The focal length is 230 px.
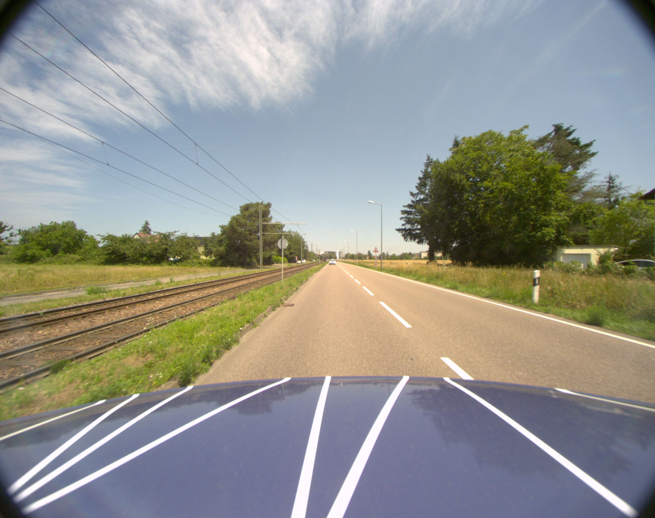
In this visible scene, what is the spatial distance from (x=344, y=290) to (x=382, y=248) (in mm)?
17840

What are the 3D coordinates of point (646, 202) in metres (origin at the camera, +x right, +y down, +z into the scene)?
(28.78, -5.36, 20.82)

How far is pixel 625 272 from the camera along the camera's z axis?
14987mm

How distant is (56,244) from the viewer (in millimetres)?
54525

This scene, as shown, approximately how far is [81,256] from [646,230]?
91043 mm

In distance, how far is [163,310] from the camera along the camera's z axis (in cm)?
898

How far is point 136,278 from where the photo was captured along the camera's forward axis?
21121 mm

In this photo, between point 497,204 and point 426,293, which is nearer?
point 426,293

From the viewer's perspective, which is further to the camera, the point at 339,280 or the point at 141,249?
the point at 141,249

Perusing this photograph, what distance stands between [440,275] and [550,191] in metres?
18.4

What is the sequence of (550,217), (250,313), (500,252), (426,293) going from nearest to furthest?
(250,313) → (426,293) → (550,217) → (500,252)

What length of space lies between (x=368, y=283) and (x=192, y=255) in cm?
4687

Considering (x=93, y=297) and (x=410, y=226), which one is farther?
(x=410, y=226)

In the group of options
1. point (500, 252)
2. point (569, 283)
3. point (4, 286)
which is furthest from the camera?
point (500, 252)

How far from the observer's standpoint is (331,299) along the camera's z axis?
9.39 meters

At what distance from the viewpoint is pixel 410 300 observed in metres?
8.95

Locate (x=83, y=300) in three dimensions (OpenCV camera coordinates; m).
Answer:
(-10.85, 1.72, 10.16)

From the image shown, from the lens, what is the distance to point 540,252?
823 inches

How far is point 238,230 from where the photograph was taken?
4330cm

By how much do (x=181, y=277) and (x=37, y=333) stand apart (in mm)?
21227

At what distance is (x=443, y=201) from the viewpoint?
3019 cm

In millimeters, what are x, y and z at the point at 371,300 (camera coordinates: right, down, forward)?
(1701, 1531, 9161)

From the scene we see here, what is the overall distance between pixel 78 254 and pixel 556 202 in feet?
290
